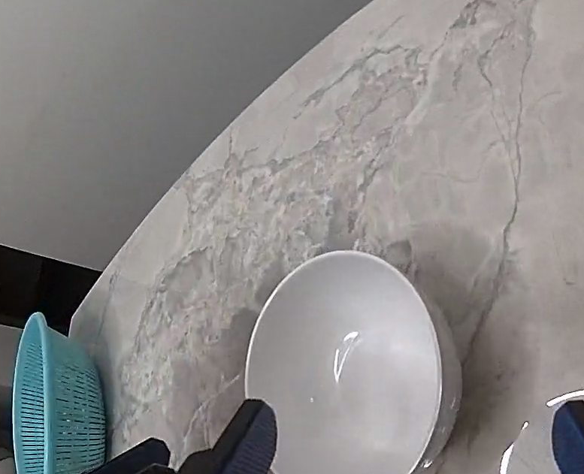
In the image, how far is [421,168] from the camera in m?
0.246

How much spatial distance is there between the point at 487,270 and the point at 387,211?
73 millimetres

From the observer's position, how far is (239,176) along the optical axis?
1.261ft

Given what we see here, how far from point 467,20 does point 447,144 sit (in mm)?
93

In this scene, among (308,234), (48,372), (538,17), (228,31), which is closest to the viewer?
(538,17)

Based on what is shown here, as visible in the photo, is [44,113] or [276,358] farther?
[44,113]

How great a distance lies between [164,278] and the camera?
43.7cm

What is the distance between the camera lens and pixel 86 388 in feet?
1.502

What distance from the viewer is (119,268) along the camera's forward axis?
21.31 inches

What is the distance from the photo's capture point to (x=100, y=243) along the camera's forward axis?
47.22 inches

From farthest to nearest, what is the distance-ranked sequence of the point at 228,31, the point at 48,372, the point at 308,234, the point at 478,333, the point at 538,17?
the point at 228,31
the point at 48,372
the point at 308,234
the point at 538,17
the point at 478,333

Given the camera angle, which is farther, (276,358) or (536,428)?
(276,358)

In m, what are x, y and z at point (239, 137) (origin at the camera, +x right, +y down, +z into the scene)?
(-0.049, -0.088, 0.404)

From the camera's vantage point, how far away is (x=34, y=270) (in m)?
3.447

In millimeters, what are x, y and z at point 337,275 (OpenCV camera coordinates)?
(21, 17, 209)

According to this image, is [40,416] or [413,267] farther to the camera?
[40,416]

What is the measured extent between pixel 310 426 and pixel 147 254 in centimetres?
31.9

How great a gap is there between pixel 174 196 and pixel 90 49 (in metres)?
0.479

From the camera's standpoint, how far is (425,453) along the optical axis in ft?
0.500

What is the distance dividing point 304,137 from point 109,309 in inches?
13.74

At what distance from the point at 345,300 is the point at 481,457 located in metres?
0.098

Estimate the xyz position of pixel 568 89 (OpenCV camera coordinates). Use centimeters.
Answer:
(13.3, -7.9, 19.2)

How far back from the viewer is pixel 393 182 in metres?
0.258
